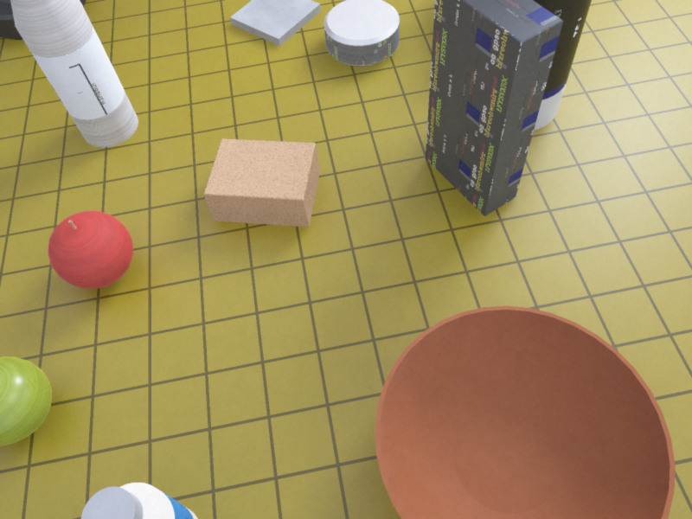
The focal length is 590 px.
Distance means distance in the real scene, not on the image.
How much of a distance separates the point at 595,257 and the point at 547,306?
6.8 centimetres

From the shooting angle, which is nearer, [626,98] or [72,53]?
[72,53]

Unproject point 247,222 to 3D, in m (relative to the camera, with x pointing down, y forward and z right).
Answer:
(-0.035, 0.558, -0.093)

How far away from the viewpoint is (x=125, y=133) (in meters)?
0.626

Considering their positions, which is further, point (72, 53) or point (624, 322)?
point (72, 53)

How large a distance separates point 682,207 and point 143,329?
49.1 cm

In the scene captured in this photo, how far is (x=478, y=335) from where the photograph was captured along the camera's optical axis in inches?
17.21

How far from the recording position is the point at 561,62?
533 mm

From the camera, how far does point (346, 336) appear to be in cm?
48.8

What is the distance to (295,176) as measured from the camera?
0.533 m

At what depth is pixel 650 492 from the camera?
0.365 meters

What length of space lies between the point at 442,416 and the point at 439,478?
0.146 ft

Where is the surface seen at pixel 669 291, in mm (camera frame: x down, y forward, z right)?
(26, 490, 269)

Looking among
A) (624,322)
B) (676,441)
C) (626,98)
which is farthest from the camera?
(626,98)

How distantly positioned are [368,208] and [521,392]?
0.713 ft

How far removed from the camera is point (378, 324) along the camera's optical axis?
1.614 ft

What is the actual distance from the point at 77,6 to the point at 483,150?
0.378 metres

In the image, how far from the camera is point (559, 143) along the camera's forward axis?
0.586m

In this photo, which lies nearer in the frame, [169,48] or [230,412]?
[230,412]

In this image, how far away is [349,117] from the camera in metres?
0.626

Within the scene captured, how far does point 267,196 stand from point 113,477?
254mm

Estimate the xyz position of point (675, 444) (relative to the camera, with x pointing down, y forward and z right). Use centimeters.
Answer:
(13.2, 42.4, 23.7)

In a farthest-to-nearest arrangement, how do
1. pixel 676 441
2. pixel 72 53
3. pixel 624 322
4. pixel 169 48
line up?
pixel 169 48 > pixel 72 53 > pixel 624 322 > pixel 676 441
